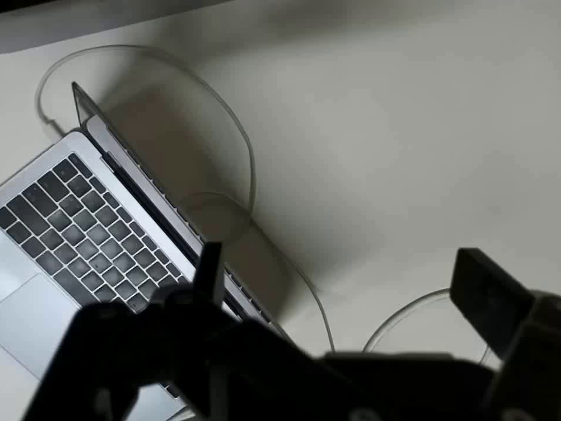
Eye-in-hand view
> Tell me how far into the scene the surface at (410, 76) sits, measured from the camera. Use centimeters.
Approximately 46 centimetres.
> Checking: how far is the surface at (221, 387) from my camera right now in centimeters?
Somewhere near 10 centimetres.
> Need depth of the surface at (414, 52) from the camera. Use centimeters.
The camera is 46 centimetres from the surface at (414, 52).
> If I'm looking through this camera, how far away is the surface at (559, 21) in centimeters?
Around 48 centimetres.
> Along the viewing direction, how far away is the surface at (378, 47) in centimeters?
45 centimetres from the camera.
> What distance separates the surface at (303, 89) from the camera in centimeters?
44 centimetres, roughly.
